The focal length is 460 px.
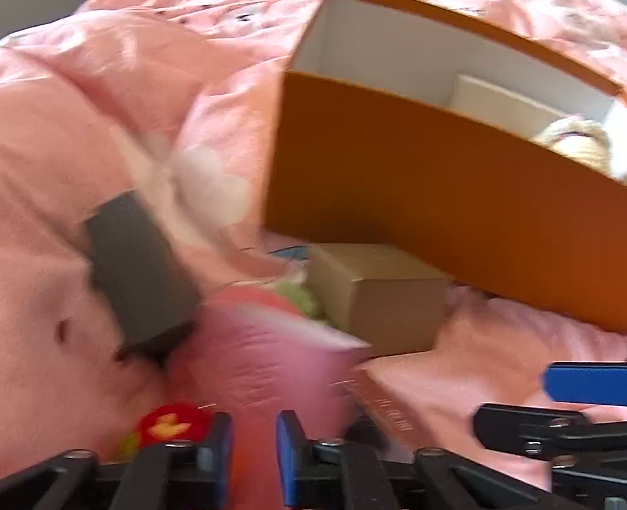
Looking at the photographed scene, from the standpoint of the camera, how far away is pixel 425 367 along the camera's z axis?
0.232 metres

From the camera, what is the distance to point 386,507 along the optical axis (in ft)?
0.233

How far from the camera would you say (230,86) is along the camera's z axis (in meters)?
0.364

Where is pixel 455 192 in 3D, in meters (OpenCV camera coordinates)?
(0.081, -0.037, 0.254)

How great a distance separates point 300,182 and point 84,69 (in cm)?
22.0

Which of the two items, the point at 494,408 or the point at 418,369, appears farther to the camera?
the point at 418,369

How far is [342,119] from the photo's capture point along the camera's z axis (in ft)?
0.771

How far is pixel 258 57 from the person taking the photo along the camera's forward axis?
1.488 feet

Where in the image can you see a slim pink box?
[272, 389]

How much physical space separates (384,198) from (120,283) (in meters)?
0.155

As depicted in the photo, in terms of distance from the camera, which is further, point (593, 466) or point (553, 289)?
point (553, 289)

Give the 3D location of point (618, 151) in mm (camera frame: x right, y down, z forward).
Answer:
(291, -106, 361)

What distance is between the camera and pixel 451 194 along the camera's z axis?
0.256 m

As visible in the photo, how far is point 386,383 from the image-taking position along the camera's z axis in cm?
22.0

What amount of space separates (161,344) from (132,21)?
32.7 cm

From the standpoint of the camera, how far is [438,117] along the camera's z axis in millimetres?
223

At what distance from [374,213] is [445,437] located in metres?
0.138
